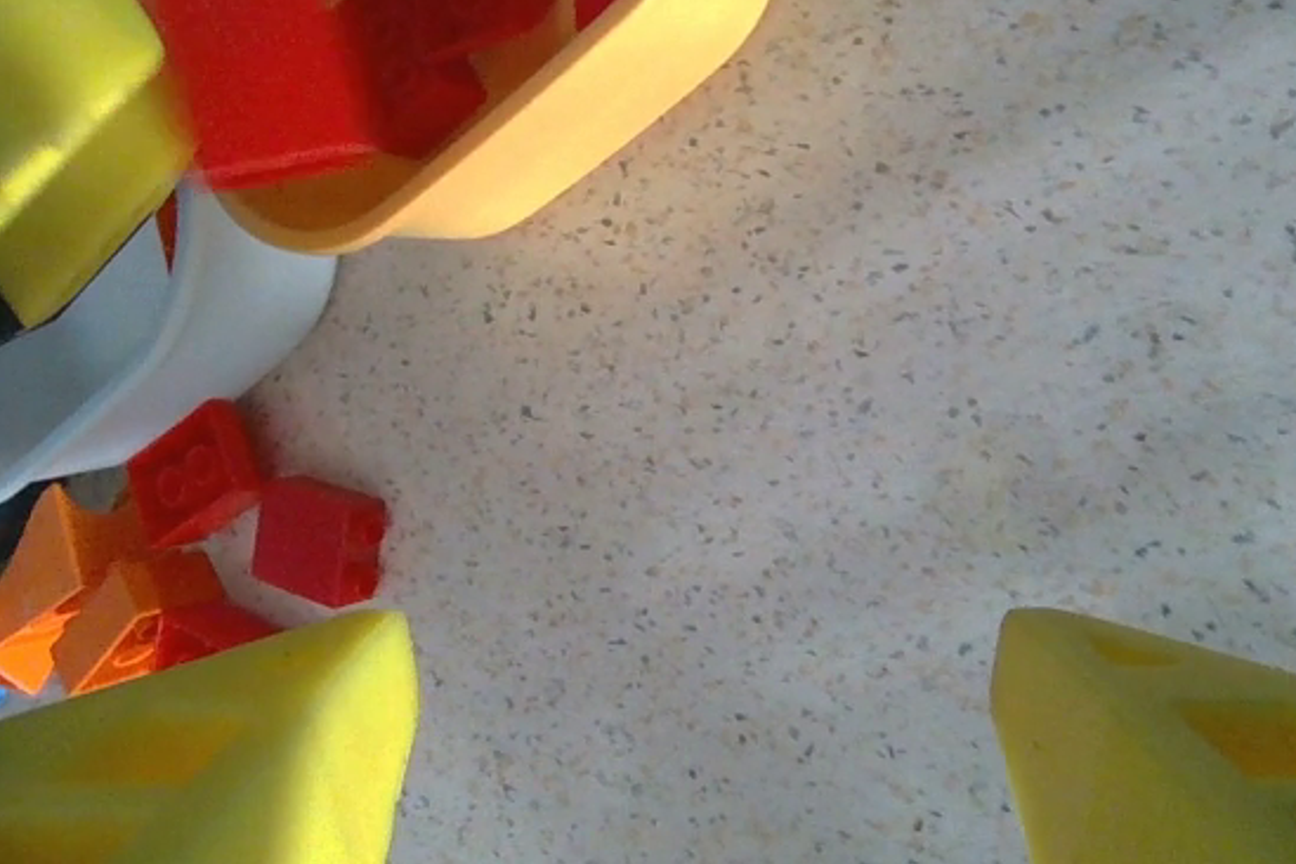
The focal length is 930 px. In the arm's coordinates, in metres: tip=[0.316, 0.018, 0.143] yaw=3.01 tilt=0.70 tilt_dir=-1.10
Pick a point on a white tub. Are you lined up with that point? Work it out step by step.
White tub: at (142, 360)
Spot straight below the gripper: (953, 513)
Error right in the picture ≈ -0.195 m
Error up in the picture ≈ 0.039 m
Picture right, in the arm's axes = (cos(yaw), sin(yaw)) = (cos(3.01), sin(3.01)) = (-0.991, 0.131)
Picture up, in the arm's axes = (-sin(yaw), cos(yaw)) = (-0.131, -0.991)
Move = error right * picture right + error up * picture up = -0.195 * (-0.991, 0.131) + 0.039 * (-0.131, -0.991) = (0.188, -0.064) m
Target = tip + move = (0.316, 0.018) + (0.188, -0.064) = (0.504, -0.046) m
Length of the move = sqrt(0.188^2 + (-0.064)^2) = 0.199 m
Lined up (within 0.02 m)? 0.199 >= 0.02, so no
